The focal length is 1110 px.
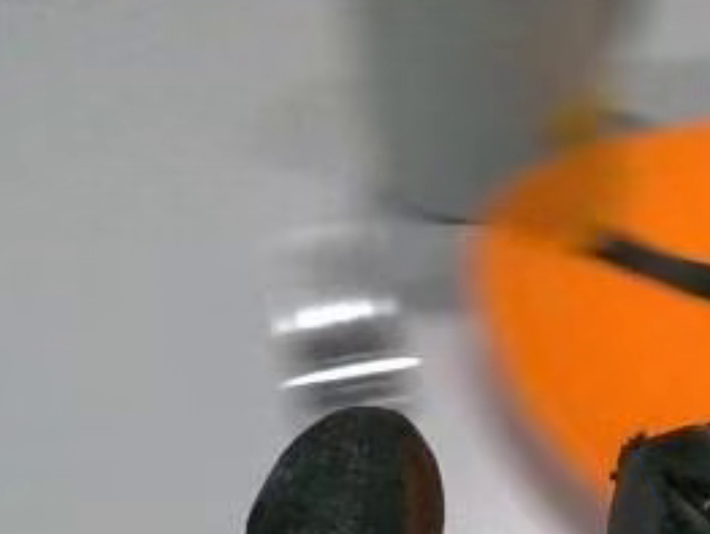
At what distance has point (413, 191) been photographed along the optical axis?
12.72 inches

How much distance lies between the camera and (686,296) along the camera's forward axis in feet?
0.912

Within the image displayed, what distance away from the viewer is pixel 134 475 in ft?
0.869

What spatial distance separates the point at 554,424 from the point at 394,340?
0.246 feet

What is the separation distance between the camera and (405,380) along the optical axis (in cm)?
27.7

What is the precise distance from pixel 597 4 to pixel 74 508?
0.187 metres

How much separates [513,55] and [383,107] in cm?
4.1

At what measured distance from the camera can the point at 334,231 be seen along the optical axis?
34.0 cm

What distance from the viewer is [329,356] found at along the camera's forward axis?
29.0 cm

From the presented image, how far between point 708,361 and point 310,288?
0.382 feet

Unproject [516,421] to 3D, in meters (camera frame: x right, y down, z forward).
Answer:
(0.038, 0.037, 0.257)

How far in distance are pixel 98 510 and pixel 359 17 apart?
14.4cm

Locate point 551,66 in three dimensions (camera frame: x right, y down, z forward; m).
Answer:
(0.053, -0.053, 0.296)

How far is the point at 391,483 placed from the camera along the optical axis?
3.05 inches

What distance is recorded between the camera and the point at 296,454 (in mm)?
83

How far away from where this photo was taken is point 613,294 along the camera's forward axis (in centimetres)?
27.8

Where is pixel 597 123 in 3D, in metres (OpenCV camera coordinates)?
(0.071, -0.041, 0.322)
